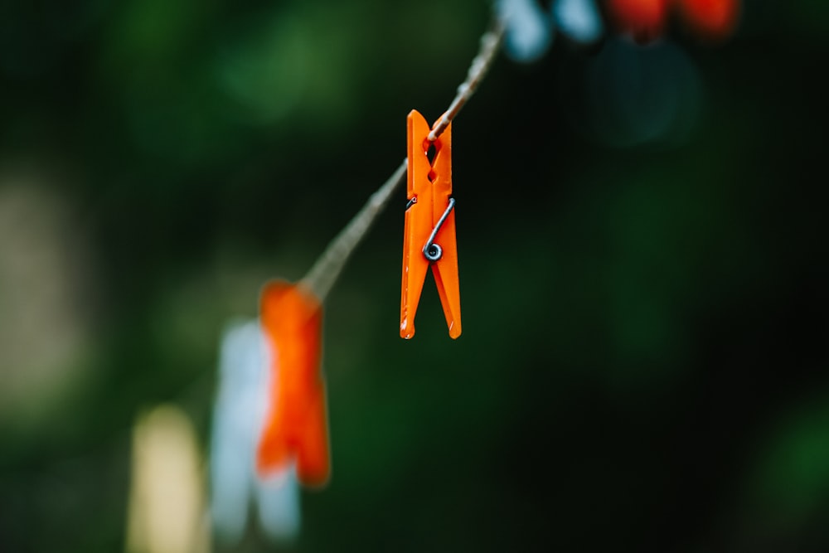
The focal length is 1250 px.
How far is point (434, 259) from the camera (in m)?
0.391
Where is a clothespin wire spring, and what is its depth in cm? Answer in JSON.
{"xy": [430, 244], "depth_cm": 39.0}
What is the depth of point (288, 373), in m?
0.526
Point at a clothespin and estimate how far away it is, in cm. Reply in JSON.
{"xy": [429, 227], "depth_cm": 39.0}
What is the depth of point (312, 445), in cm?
53.4
